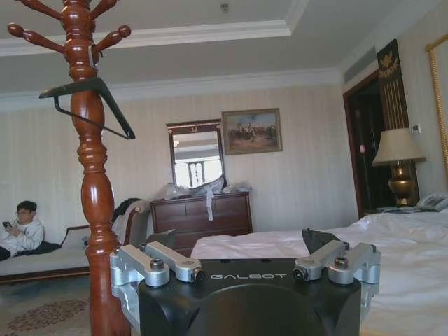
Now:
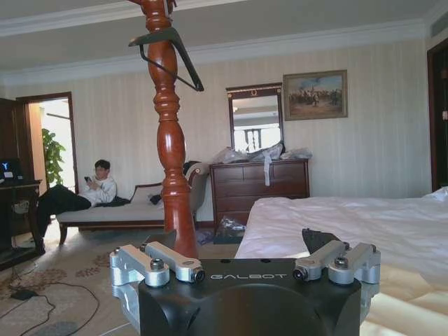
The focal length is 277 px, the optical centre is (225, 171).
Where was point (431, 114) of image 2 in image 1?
[351, 148]
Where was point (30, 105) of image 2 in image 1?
out of view
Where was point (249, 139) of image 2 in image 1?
[192, 172]
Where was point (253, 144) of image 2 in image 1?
[196, 177]
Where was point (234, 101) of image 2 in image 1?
[174, 136]
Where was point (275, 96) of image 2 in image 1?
[215, 132]
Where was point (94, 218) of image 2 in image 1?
[14, 270]
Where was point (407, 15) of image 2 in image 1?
[324, 63]
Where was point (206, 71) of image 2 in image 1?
[145, 106]
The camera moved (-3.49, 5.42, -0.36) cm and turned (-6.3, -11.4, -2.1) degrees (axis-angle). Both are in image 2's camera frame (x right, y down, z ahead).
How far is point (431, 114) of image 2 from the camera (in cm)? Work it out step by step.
In image 1: (351, 148)
Lens distortion: small
Without the rotation = (351, 148) rotated by (6.3, 11.4, 2.1) degrees = (430, 118)
Disparity in y = 118 − 114 = 4 px, too small to triangulate
Estimated depth ≈ 337.3 cm
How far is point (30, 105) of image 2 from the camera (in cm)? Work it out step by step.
In image 1: out of view, so can't triangulate
Estimated depth ≈ 437.4 cm
